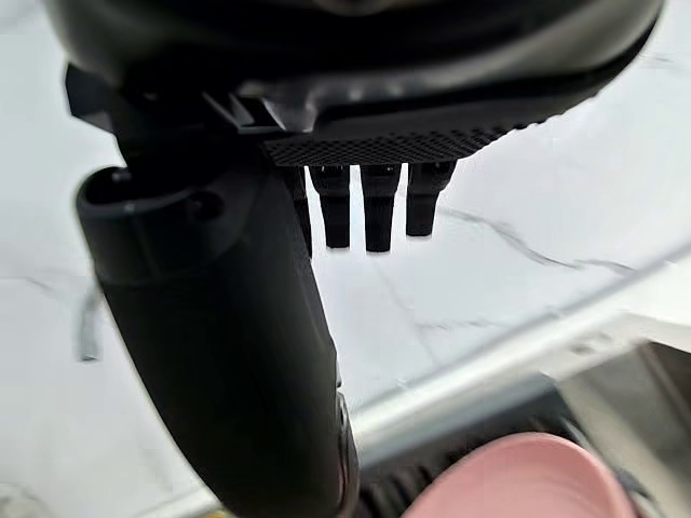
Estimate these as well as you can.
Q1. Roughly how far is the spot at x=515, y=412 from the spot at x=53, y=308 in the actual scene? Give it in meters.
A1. 0.625 m or so.

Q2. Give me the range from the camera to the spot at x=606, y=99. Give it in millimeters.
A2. Its depth is about 396 mm.

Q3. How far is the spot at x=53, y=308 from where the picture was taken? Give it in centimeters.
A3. About 49.1 cm from the camera.

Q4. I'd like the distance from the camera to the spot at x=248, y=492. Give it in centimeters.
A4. Its depth is about 6.1 cm.

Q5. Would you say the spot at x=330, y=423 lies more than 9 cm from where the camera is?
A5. No.

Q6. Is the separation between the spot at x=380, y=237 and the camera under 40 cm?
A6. Yes.

